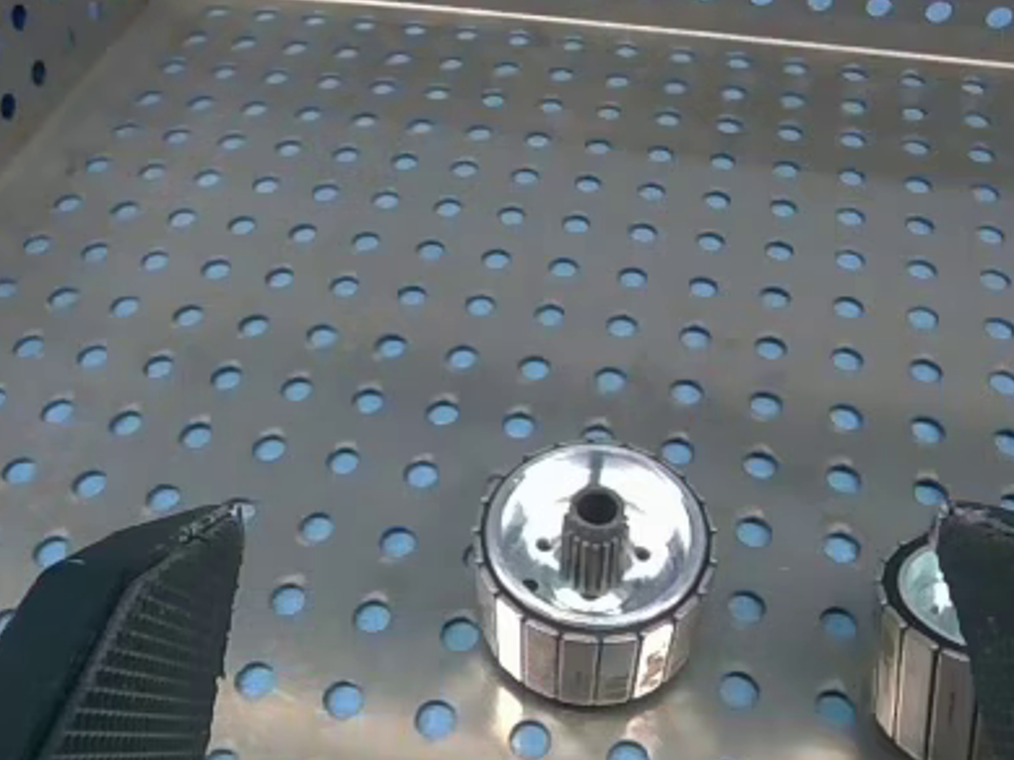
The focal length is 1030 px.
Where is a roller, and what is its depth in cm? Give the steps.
Pixel: (591, 573)
Edges: (594, 443), (594, 704)
Size in the image = 704 - 443 = 261 px
Physical size: about 4.7 cm
Depth = focal length * physical size / size in the image = 1030 * 4.7 / 261 = 18.5 cm
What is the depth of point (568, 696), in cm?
18.3
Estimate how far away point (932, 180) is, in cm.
27.9
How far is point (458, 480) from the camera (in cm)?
22.0
